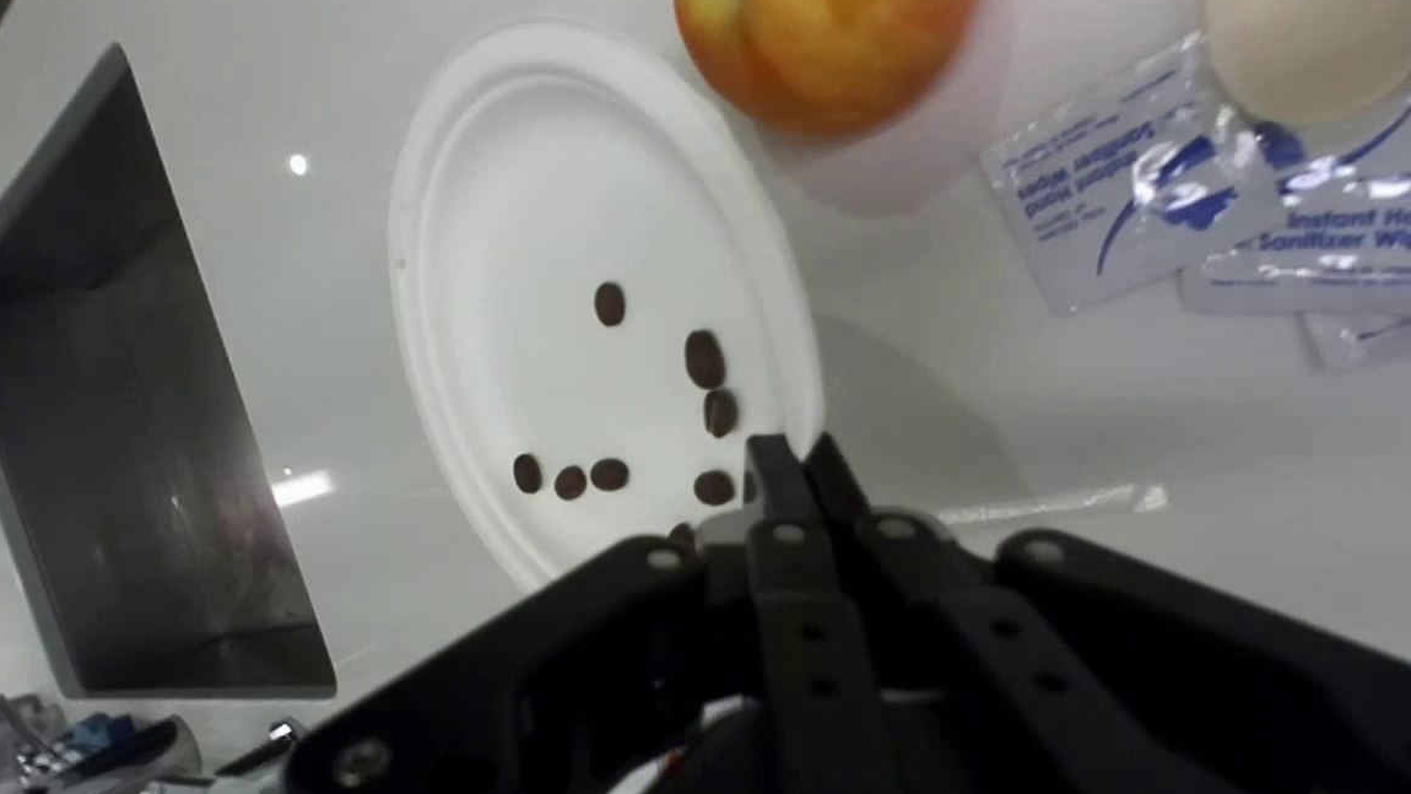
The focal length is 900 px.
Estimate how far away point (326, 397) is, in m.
0.484
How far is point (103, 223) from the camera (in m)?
0.778
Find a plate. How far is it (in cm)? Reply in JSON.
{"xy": [541, 228], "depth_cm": 21.0}
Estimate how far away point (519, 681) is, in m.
0.097
